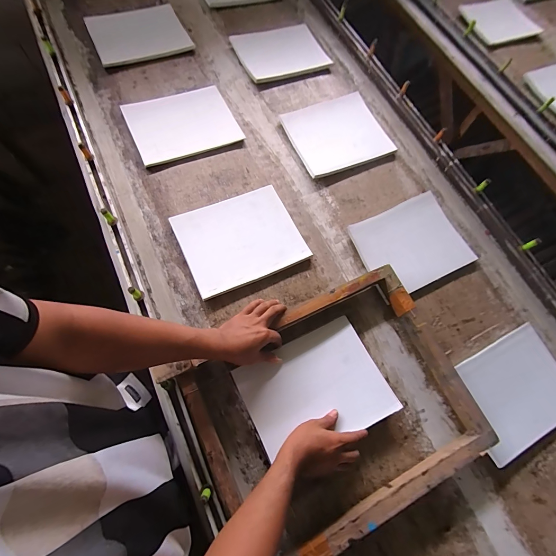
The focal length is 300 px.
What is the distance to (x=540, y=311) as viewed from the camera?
71.0 cm

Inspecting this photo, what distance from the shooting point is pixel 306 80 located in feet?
2.898

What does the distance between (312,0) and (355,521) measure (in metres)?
1.393

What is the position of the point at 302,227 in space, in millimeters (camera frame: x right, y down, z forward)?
(61, -123, 734)

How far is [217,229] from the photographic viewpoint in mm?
694

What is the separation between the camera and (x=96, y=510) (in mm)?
297

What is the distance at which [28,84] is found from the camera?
3.953 ft

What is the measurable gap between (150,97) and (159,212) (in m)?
0.346

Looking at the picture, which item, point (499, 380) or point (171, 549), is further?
point (499, 380)

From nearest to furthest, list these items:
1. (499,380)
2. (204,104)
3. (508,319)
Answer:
(499,380) < (508,319) < (204,104)

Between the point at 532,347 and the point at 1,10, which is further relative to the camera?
the point at 1,10

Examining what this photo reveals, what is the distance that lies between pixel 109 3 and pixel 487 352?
1.365 metres

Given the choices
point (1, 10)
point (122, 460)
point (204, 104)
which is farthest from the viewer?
point (1, 10)

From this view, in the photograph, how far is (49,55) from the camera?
743mm

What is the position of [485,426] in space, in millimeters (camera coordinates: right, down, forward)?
(394, 281, 565)

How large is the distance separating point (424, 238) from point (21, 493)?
798mm

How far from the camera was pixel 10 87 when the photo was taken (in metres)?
1.187

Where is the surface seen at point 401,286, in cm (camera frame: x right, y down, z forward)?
(26.9, 1.9, 65.0)

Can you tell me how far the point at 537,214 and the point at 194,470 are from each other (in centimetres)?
155.2

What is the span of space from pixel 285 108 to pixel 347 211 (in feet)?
1.186

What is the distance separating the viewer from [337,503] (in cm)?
53.7

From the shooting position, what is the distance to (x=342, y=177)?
2.592 ft

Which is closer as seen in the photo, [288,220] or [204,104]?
[288,220]
